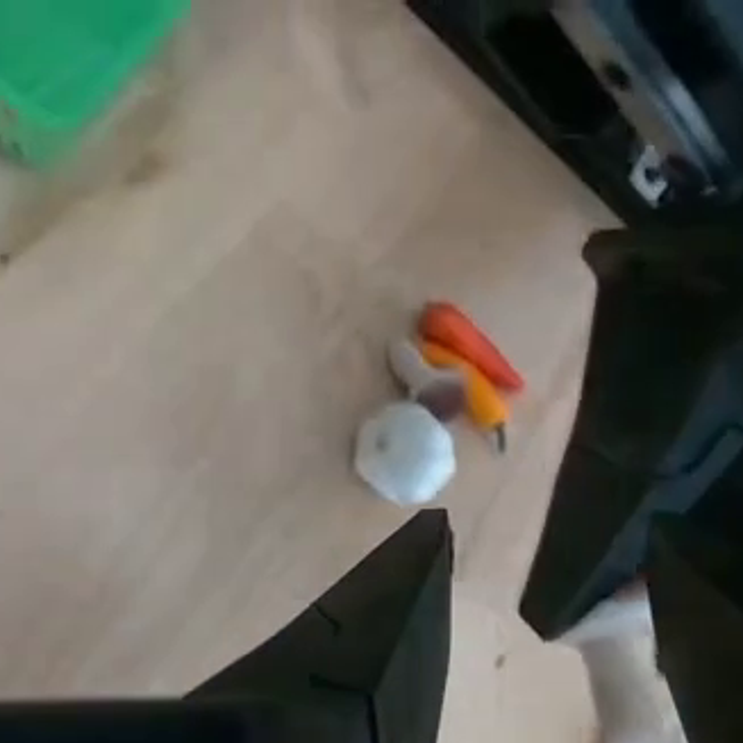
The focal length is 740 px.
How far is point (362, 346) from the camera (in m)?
0.29
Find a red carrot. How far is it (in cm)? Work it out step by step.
Location: (444, 326)
Edge pixels: (423, 311), (519, 375)
Size in pixels = sqrt((519 - 423)^2 + (375 - 311)^2) = 115 px
True size ≈ 5.0 cm
Distance from the camera = focal length * true size / size in pixels = 740 * 5.0 / 115 = 32.2 cm
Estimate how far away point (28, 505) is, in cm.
22.1
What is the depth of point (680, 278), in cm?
13.6
